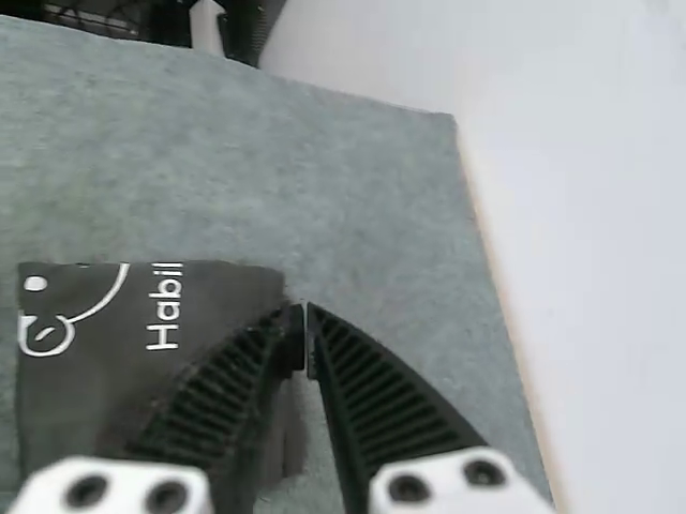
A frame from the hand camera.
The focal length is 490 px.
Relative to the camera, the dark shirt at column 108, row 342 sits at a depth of 31 centimeters.
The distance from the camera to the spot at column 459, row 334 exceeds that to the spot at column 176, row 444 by 38 centimeters.
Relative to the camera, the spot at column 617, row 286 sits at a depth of 42 centimeters.
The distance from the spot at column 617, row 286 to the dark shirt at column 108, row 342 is 40 centimeters.
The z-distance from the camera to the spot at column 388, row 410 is 9 centimeters.
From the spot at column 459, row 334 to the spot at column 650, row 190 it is 20 centimeters.
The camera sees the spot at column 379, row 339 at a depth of 43 centimeters.
